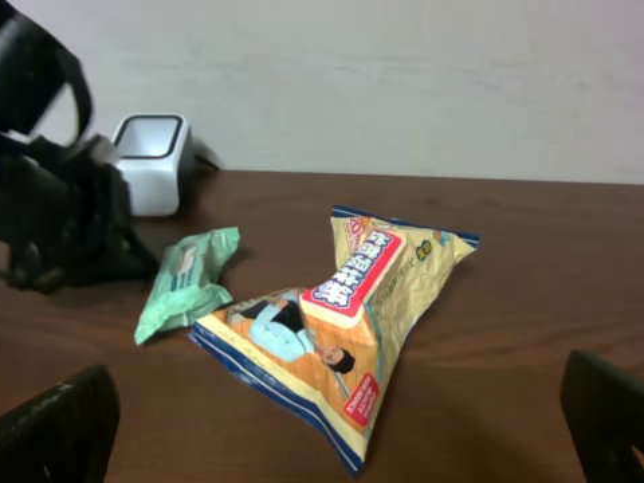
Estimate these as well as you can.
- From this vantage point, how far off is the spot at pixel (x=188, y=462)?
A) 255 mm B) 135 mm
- A)
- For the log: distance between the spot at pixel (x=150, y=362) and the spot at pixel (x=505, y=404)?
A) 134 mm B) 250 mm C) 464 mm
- B)
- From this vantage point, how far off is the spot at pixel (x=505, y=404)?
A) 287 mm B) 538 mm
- A)
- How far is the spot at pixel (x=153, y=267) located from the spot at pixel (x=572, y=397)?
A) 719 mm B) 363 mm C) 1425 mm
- B)
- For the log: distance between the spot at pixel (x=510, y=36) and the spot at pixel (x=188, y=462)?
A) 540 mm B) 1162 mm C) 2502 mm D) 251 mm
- A)
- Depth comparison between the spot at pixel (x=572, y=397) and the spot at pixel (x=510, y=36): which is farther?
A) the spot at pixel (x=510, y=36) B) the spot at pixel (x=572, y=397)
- A)
